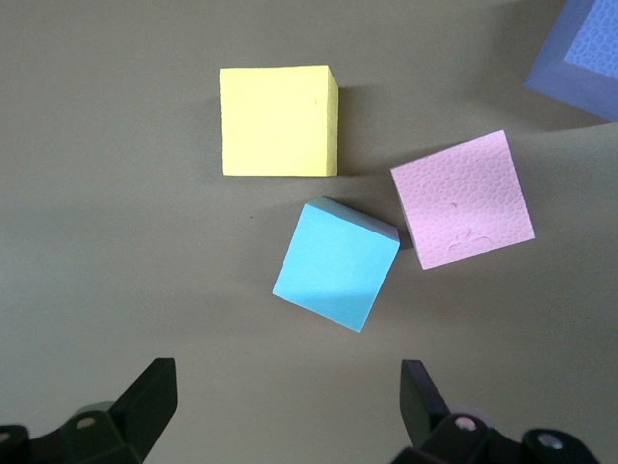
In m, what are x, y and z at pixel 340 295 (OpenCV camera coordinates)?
(0.019, 0.037, 0.221)

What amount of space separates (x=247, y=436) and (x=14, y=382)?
0.231 m

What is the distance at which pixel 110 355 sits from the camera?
33.1 cm

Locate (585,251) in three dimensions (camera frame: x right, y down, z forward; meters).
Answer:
(0.184, 0.013, 0.249)

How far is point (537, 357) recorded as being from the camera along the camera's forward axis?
0.871 ft

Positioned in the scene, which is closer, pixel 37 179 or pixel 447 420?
pixel 447 420

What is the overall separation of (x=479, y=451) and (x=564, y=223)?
0.210 metres

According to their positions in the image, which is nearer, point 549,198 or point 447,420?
point 447,420

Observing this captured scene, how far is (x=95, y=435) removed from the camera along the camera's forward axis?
99 mm

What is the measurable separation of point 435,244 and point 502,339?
0.117 metres

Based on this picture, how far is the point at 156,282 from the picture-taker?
12.25 inches

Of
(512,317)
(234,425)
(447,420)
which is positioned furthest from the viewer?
(234,425)

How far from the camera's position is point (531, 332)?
26.4cm

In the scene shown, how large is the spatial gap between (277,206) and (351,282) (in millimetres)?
93

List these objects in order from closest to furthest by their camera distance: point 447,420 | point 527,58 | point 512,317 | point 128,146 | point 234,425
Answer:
point 447,420 → point 527,58 → point 512,317 → point 128,146 → point 234,425

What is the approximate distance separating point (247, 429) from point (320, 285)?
0.578ft

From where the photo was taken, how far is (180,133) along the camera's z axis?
0.287 meters

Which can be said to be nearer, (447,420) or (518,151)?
(447,420)

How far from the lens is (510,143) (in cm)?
24.7

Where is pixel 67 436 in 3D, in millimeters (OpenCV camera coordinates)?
(-64, 54, 99)

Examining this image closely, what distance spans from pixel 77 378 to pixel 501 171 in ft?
1.249

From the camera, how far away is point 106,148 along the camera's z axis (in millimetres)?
300

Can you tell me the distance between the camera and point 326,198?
273 mm
